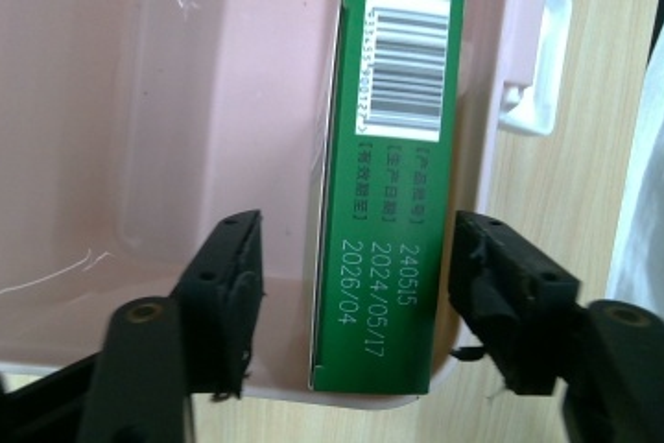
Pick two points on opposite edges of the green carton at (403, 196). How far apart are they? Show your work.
Real span ≈ 2.8 cm
Endpoints: (326, 191), (447, 200)
Span in the image = √((447 − 326)² + (200 − 191)²) = 121 px
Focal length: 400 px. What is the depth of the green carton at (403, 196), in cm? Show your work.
Distance from the camera = focal length × real span ÷ span in the image = 400 × 2.8 ÷ 121 = 9.3 cm
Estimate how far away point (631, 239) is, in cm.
29.2
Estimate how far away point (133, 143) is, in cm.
22.5
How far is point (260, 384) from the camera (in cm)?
11.1
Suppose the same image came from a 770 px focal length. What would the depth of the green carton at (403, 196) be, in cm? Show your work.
Distance from the camera = focal length × real span ÷ span in the image = 770 × 2.8 ÷ 121 = 17.8 cm
